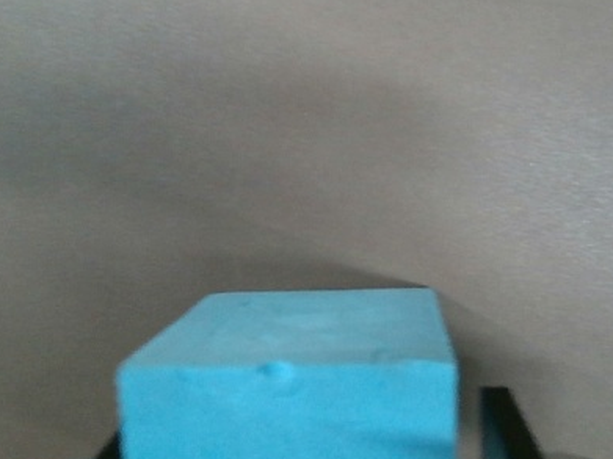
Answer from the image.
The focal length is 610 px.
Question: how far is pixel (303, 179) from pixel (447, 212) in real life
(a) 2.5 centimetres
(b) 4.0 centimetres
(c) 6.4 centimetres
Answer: (b) 4.0 centimetres

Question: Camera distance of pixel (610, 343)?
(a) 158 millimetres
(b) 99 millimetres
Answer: (a) 158 millimetres

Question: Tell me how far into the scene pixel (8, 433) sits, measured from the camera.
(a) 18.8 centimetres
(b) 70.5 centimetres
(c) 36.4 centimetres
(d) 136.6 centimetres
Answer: (a) 18.8 centimetres

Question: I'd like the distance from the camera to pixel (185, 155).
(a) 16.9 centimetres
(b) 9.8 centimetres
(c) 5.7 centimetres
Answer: (a) 16.9 centimetres

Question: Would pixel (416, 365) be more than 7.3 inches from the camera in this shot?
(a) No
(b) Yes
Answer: (a) No

